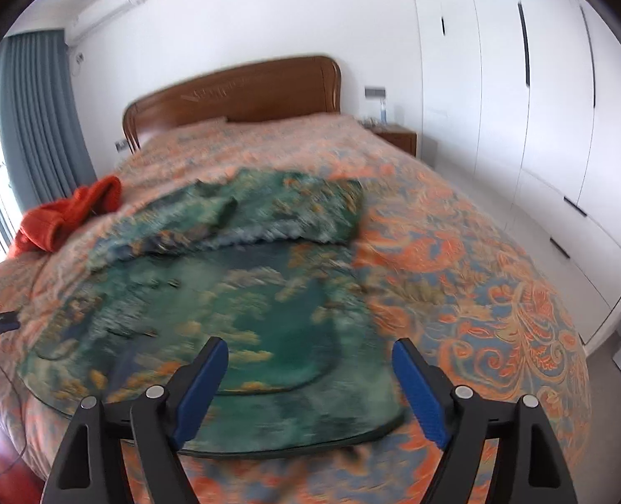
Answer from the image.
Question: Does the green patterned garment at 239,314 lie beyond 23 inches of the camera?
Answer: no

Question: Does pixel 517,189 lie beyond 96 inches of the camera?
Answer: no

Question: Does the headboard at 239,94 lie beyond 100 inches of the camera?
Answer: no

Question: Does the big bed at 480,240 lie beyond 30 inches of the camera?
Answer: no

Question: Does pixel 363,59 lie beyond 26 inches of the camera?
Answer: yes

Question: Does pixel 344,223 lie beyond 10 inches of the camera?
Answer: yes

